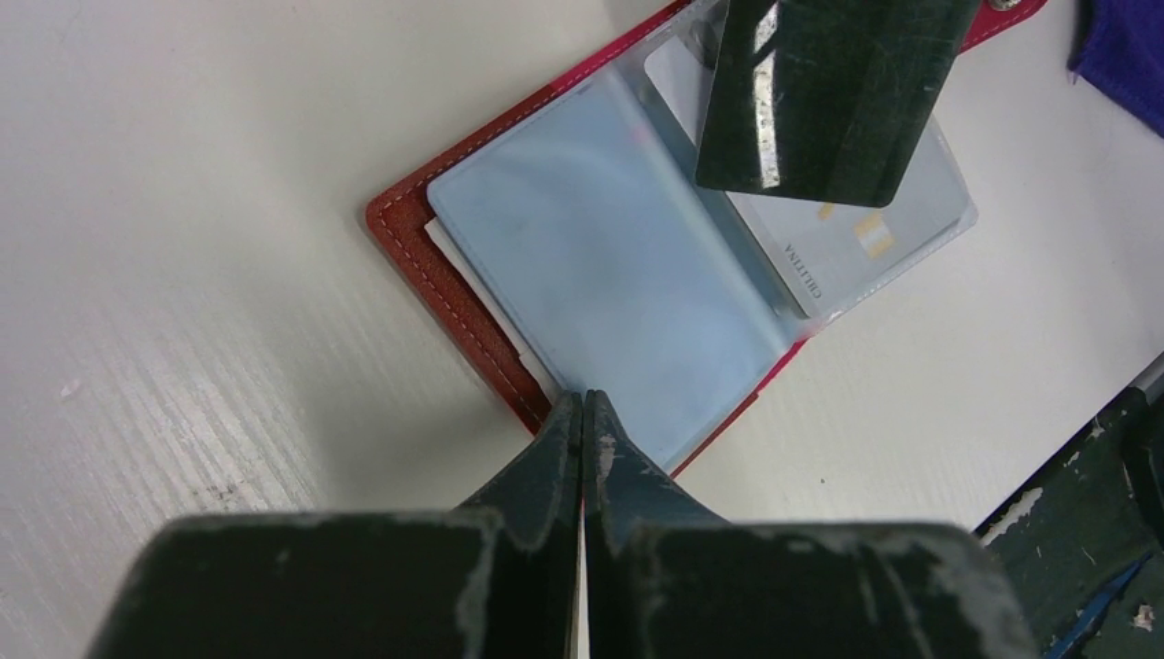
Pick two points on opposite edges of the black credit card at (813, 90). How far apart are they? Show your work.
Actual size ≈ 5.4 cm
Endpoints: (714, 78), (932, 105)
Size in the image = √((932 − 714)² + (105 − 78)²) = 220 px
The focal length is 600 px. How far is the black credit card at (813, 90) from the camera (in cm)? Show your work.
Depth = focal length × actual size / size in the image = 600 × 5.4 / 220 = 14.7 cm
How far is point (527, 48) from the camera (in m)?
0.15
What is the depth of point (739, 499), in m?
0.18
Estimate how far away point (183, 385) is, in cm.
12.3
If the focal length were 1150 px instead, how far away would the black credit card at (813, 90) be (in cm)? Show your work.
Depth = focal length × actual size / size in the image = 1150 × 5.4 / 220 = 28.2 cm
